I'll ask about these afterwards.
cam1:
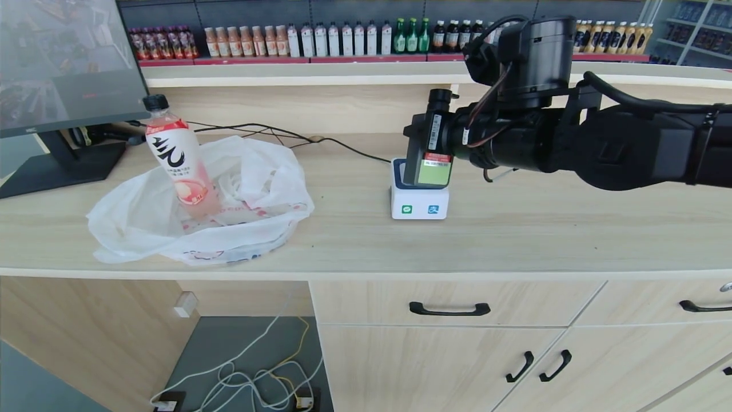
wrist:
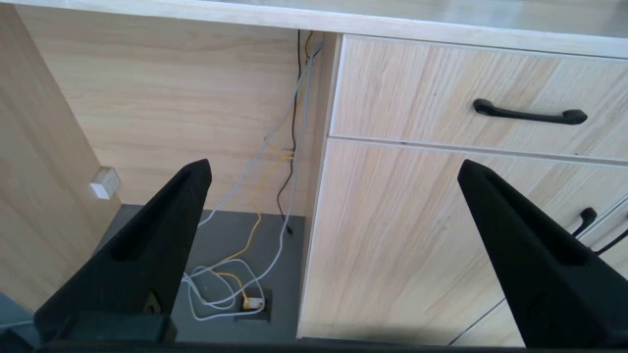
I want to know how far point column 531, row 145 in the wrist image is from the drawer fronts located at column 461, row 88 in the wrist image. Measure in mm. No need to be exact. 131
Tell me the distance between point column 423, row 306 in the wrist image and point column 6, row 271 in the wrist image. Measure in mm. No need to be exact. 983
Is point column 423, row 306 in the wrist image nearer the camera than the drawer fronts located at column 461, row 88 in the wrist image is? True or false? False
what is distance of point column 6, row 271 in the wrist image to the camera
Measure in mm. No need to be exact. 754
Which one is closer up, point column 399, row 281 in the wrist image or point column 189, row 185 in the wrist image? point column 189, row 185 in the wrist image
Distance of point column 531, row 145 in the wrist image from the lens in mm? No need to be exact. 392
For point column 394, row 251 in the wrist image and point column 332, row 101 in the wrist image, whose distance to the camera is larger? point column 394, row 251 in the wrist image
